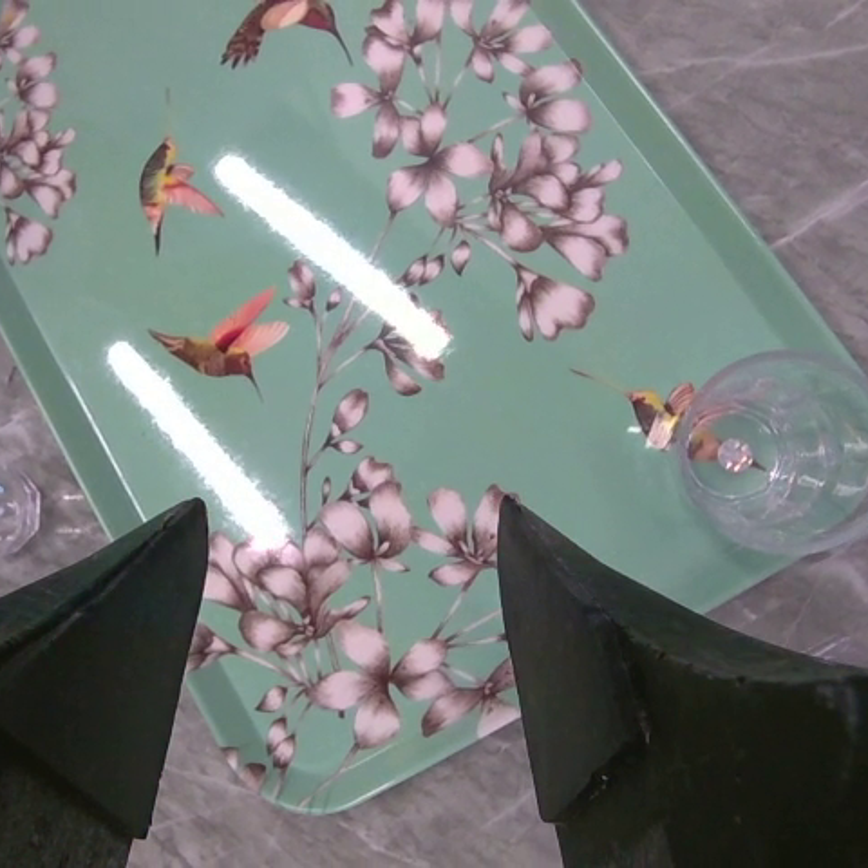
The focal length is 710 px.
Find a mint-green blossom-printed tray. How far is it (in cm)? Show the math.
Location: (301, 288)
Edge pixels: (67, 451), (675, 131)
Span in pixels = √((675 - 67)² + (451 - 131)²) = 687 px
Physical span ≈ 31.4 cm
Depth = focal length × physical span / span in pixels = 710 × 31.4 / 687 = 32.5 cm
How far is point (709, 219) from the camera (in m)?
0.291
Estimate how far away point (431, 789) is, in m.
0.315
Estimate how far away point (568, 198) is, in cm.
30.8
